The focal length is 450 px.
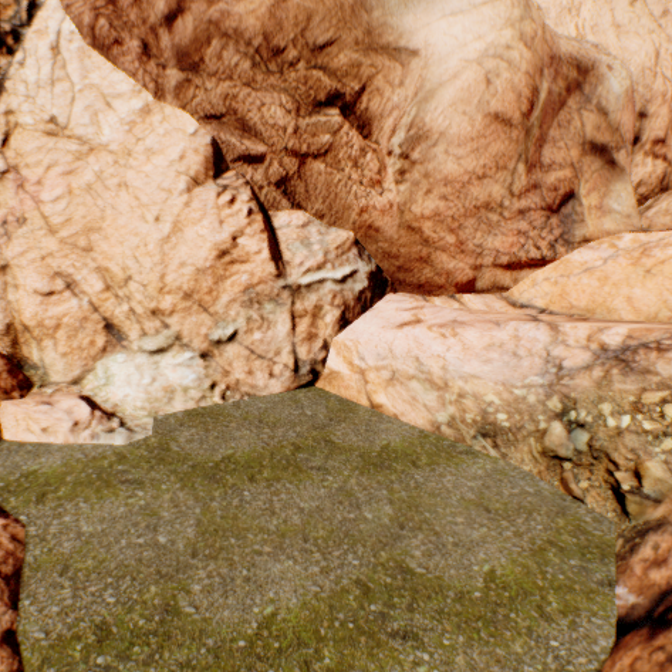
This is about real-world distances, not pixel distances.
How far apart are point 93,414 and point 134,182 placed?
5.65 m

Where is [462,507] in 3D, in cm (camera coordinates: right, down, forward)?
(197, 273, 727)

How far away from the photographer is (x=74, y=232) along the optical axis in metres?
9.69

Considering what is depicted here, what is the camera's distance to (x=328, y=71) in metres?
10.6

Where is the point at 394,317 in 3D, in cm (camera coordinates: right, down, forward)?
(140, -43, 1144)

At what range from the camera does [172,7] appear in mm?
10319

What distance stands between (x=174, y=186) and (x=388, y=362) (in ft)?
20.7

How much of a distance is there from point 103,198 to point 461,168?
8.42 meters

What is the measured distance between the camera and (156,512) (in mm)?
6127

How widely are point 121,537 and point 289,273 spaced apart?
6.70 m

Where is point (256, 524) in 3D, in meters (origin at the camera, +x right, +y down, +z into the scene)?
(-1.14, 2.67, 6.25)

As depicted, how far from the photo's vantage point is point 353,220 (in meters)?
12.0

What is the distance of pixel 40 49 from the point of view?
10739 millimetres

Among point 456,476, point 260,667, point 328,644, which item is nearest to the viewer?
point 260,667

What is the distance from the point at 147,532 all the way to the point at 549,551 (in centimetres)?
558

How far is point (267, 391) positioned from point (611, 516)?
21.6 feet

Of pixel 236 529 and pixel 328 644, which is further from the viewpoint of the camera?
pixel 236 529

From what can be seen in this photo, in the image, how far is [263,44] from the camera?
10573 millimetres

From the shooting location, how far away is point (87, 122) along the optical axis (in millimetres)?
10791

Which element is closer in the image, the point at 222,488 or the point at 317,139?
the point at 222,488

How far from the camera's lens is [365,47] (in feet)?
35.8

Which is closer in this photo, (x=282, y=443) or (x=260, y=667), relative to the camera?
(x=260, y=667)

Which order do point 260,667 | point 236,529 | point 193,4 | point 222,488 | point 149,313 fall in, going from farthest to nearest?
1. point 193,4
2. point 149,313
3. point 222,488
4. point 236,529
5. point 260,667
